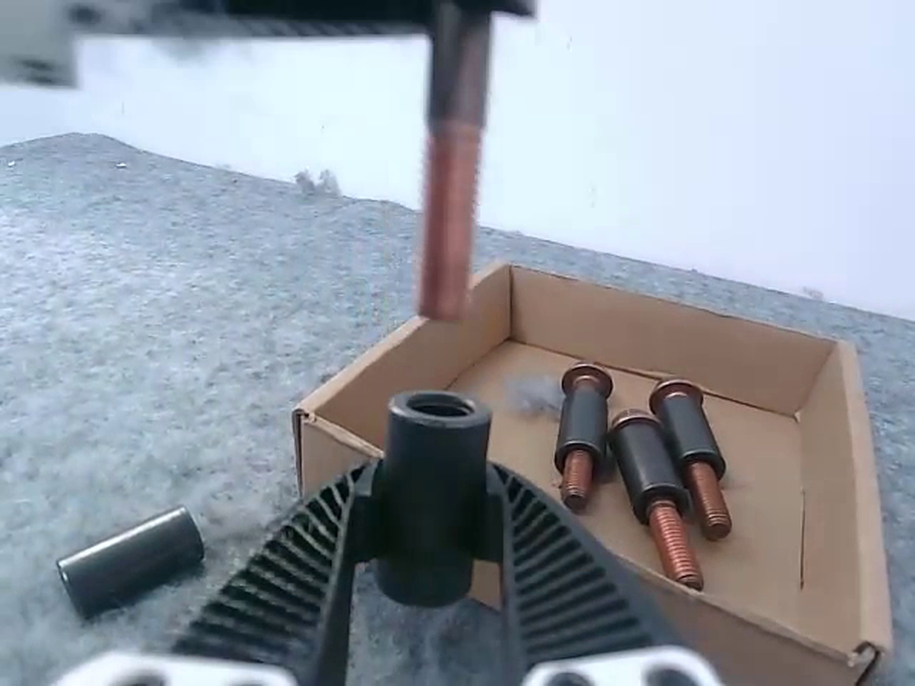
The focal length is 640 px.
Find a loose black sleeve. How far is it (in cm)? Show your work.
Pixel: (133, 562)
Edges: (120, 533), (146, 592)
Span in pixels = sqrt((146 - 120)**2 + (592 - 533)**2) = 64 px
True span ~ 1.9 cm
Distance from the camera = focal length * true span / span in pixels = 640 * 1.9 / 64 = 19.0 cm
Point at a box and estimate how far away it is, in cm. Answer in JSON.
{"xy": [672, 336], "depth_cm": 28.4}
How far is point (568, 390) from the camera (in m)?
0.271
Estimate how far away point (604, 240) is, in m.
0.444
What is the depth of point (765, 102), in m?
0.366
